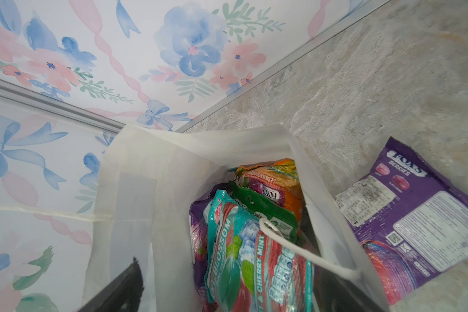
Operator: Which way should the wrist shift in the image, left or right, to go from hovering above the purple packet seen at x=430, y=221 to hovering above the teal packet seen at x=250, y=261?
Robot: Left.
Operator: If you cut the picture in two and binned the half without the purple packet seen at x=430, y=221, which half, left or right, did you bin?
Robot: Left.
